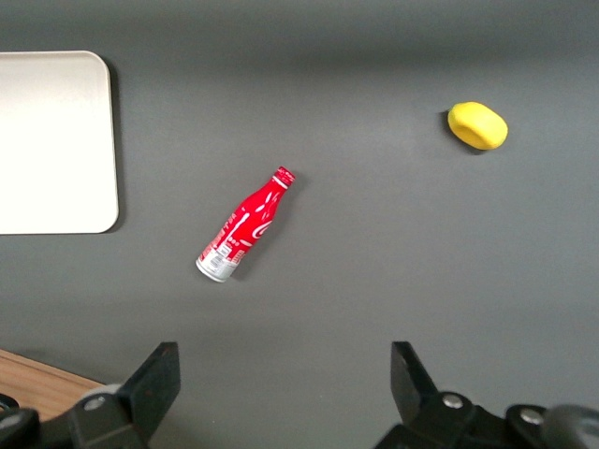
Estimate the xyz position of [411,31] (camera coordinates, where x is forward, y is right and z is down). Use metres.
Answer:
(0.530, 0.159, -0.287)

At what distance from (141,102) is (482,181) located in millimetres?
531

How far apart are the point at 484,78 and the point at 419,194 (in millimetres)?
196

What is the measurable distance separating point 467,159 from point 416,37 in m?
0.20

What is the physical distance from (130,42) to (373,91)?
37.3 centimetres

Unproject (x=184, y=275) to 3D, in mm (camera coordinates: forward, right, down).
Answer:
(564, -186, 79)

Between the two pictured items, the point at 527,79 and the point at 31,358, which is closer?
the point at 527,79

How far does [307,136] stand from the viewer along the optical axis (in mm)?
545

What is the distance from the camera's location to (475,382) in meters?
0.57

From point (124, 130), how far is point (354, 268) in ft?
1.35

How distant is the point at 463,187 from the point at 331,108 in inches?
9.20

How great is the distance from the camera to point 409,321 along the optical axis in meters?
0.56

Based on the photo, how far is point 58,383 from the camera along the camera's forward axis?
543mm

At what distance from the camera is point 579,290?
1.829ft

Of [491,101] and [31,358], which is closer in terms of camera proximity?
[491,101]

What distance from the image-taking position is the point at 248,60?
0.54 m

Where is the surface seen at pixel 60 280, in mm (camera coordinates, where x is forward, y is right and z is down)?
(565, -385, 87)

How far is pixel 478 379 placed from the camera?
57.1 cm

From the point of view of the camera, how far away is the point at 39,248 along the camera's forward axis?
56.1cm

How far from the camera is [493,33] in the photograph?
528 millimetres
